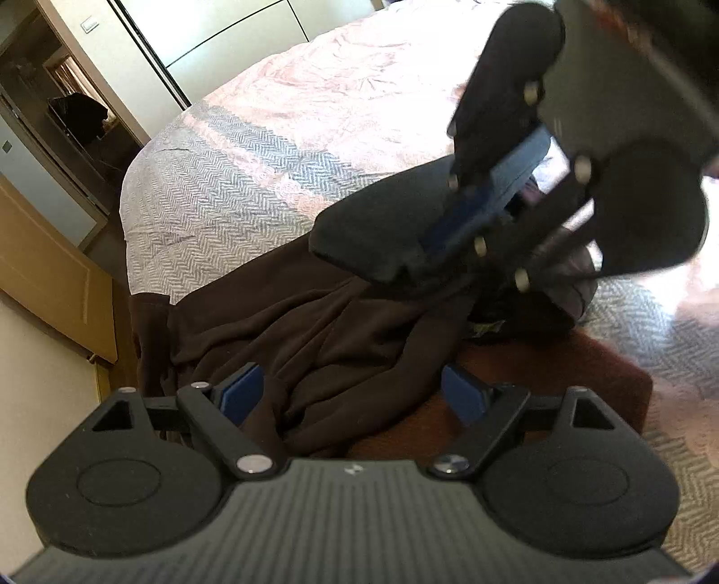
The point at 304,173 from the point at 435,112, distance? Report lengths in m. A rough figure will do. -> ~0.22 m.
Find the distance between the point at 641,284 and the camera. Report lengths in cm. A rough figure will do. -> ~20 cm.
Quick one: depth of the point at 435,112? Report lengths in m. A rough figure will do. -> ~0.46 m.
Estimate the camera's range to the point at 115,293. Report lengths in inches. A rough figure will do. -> ~54 in.
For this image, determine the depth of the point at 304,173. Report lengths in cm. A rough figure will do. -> ~44 cm.
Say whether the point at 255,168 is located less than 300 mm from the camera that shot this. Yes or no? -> No.
